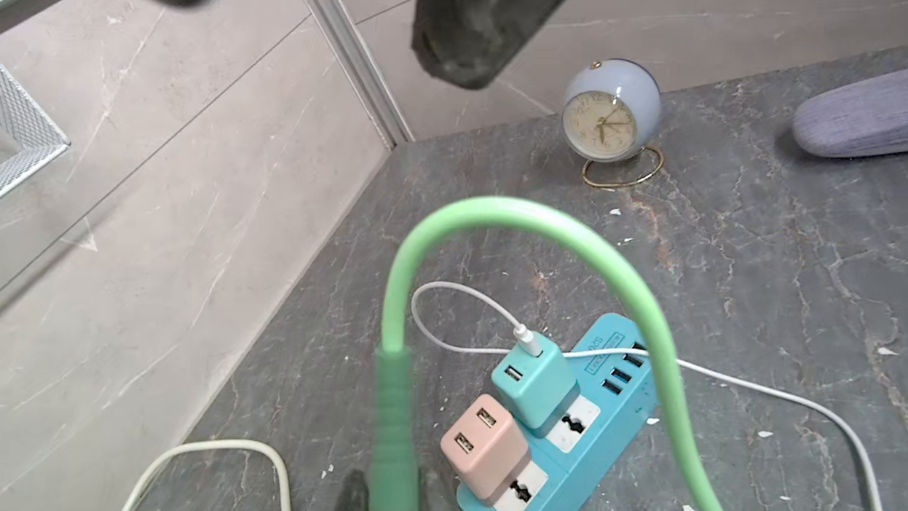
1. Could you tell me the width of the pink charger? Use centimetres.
4.1 cm.
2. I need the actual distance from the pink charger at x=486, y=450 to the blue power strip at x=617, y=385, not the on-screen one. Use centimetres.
9.9 cm.
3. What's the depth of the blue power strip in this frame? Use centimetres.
30.6 cm.
